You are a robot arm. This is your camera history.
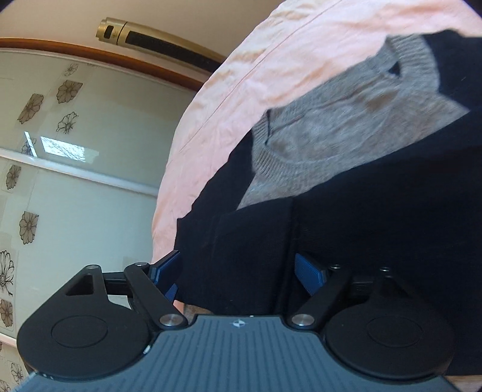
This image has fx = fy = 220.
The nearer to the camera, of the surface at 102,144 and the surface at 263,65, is the surface at 263,65.
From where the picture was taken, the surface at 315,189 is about 15.4 cm away.
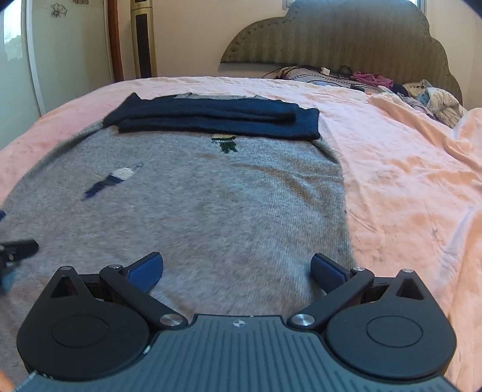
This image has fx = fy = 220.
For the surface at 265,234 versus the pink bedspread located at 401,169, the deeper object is the pink bedspread located at 401,169.
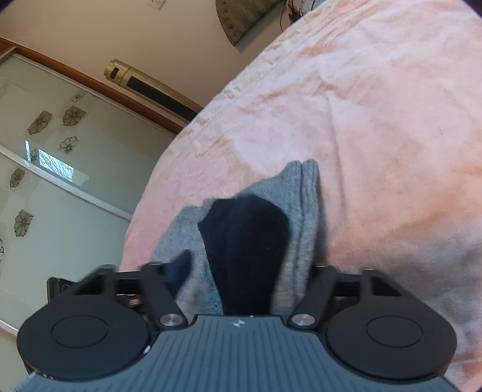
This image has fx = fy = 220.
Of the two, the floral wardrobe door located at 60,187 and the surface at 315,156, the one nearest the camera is the surface at 315,156.
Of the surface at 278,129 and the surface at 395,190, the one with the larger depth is the surface at 278,129.
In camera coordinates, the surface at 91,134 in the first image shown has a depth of 86.3 cm.
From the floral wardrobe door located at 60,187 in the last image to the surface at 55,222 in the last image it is 18.6 cm.
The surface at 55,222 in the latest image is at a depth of 77.9 cm.
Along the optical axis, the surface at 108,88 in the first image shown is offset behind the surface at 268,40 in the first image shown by 69.3 cm.
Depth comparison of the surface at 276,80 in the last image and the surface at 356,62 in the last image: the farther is the surface at 276,80 in the last image.
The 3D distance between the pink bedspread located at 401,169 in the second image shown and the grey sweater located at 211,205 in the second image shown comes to 24.6 cm.
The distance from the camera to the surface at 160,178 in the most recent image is 66.1 cm.
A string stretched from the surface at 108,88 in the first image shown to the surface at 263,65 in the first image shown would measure 111.2 cm.
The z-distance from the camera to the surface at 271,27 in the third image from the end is 28.7 cm.
